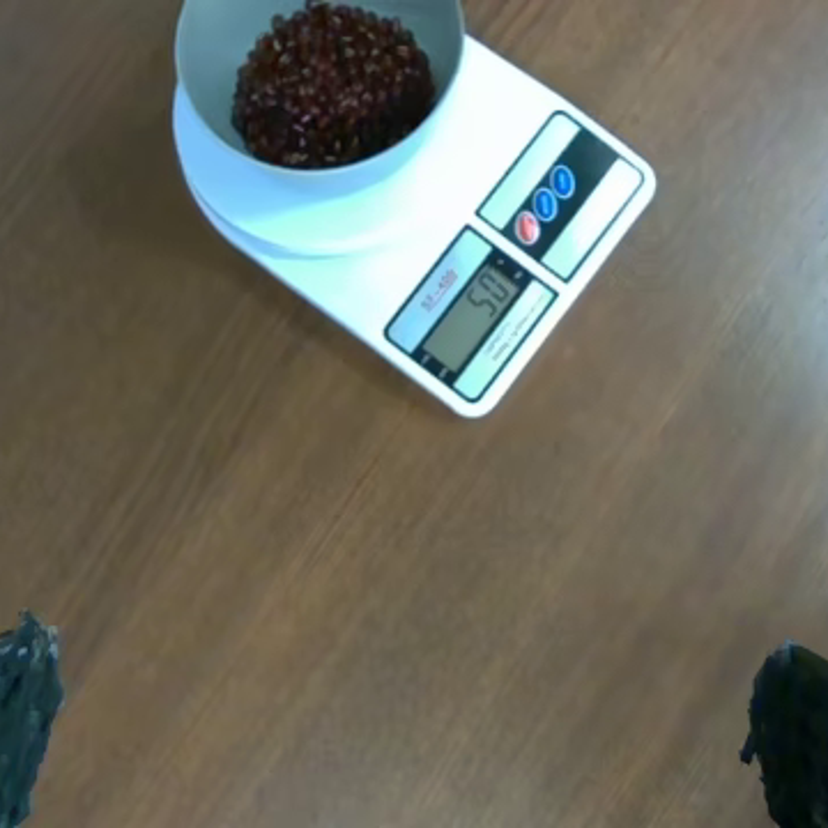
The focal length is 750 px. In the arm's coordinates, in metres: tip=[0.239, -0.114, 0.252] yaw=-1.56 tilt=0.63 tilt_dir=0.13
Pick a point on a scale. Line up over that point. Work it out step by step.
Scale: pixel (445, 256)
Spot straight below the gripper: (460, 579)
Gap right in the picture ~ -0.007 m
Gap up in the picture ~ 0.150 m
Picture right, in the arm's axes = (cos(yaw), sin(yaw)) = (cos(-1.56), sin(-1.56)) = (0.011, -1.000)
Picture up, in the arm's axes = (-sin(yaw), cos(yaw)) = (1.000, 0.011)
Move = gap right * picture right + gap up * picture up = -0.007 * (0.011, -1.000) + 0.150 * (1.000, 0.011) = (0.150, 0.009) m
Target = tip + move = (0.239, -0.114) + (0.150, 0.009) = (0.389, -0.105) m
Distance to move = sqrt(0.150**2 + 0.009**2) = 0.150 m
Already lined up (within 0.02 m)? 0.150 >= 0.02, so no
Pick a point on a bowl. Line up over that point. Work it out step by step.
Bowl: pixel (228, 37)
Spot straight below the gripper: (460, 579)
Gap right in the picture ~ -0.104 m
Gap up in the picture ~ 0.241 m
Picture right, in the arm's axes = (cos(yaw), sin(yaw)) = (cos(-1.56), sin(-1.56)) = (0.011, -1.000)
Picture up, in the arm's axes = (-sin(yaw), cos(yaw)) = (1.000, 0.011)
Move = gap right * picture right + gap up * picture up = -0.104 * (0.011, -1.000) + 0.241 * (1.000, 0.011) = (0.240, 0.107) m
Target = tip + move = (0.239, -0.114) + (0.240, 0.107) = (0.479, -0.007) m
Distance to move = sqrt(0.240**2 + 0.107**2) = 0.263 m
Already lined up (within 0.02 m)? 0.263 >= 0.02, so no
